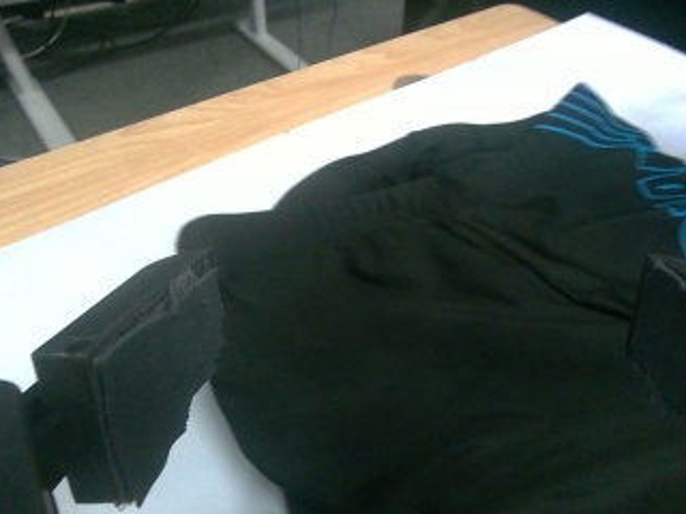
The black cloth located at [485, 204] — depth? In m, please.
Around 0.273 metres

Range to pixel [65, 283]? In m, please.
Around 0.236 metres

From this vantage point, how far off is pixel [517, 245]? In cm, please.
Around 25.2 centimetres

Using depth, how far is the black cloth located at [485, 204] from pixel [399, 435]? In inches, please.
Around 5.9 inches

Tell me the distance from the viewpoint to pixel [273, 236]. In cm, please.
Around 24.5 centimetres

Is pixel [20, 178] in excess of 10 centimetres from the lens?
Yes

